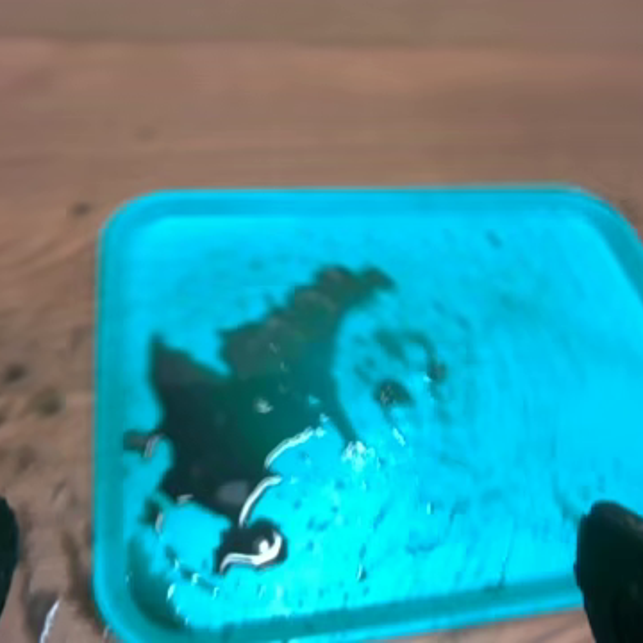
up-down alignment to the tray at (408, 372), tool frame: 12 centimeters down.
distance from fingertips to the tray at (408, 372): 29 centimeters.
